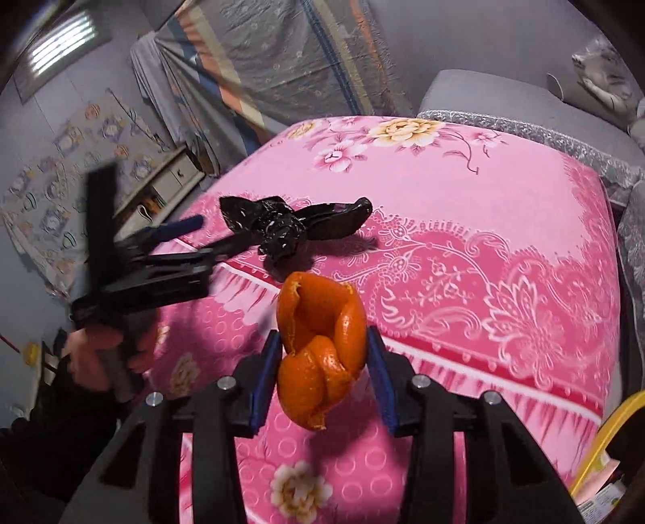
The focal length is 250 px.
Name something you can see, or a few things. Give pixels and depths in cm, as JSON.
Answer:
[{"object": "low cabinet", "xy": [169, 181], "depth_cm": 196.4}, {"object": "orange peel", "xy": [320, 347], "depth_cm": 10.7}, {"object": "bag", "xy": [290, 225], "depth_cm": 24.0}]

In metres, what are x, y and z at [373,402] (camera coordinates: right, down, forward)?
(0.036, 0.091, 0.156)

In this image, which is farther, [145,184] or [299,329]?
[145,184]

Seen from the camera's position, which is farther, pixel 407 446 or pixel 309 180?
pixel 309 180

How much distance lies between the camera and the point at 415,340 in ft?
0.568

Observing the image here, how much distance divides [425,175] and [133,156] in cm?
254.8

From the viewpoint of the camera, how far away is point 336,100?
1150mm

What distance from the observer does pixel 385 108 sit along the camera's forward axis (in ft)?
3.635

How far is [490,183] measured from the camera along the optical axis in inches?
9.10

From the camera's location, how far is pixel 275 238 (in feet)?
0.781

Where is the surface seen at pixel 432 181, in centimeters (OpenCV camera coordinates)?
(13.4, -11.3, 26.8)

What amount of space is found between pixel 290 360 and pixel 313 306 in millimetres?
27

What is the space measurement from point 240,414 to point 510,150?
42.1 cm

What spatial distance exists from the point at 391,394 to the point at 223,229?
0.361 meters

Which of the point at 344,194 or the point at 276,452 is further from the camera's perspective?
the point at 344,194

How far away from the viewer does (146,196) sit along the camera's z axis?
1828 mm

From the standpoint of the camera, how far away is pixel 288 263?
10.69 inches

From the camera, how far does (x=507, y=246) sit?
18.0cm
